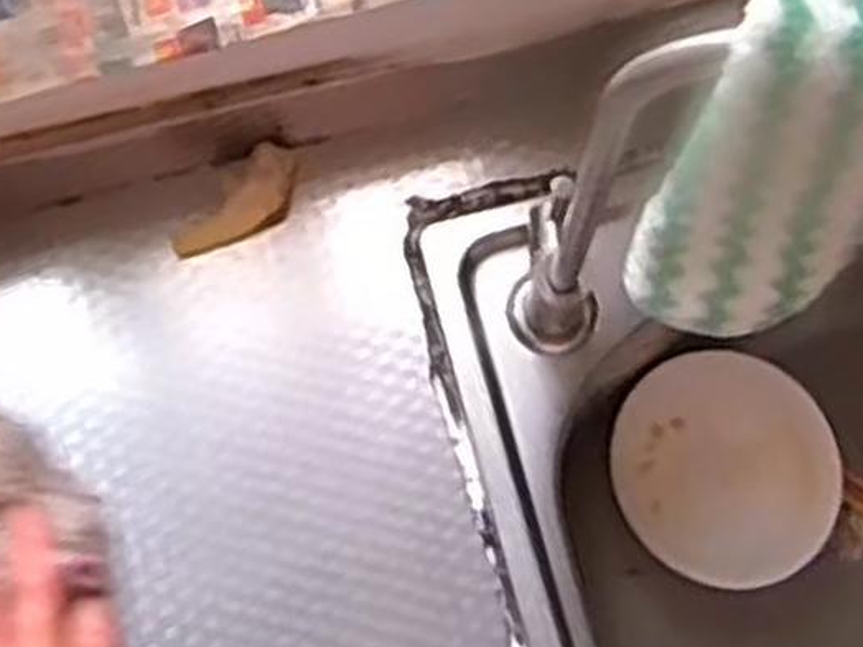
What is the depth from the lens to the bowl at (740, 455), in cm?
73.4
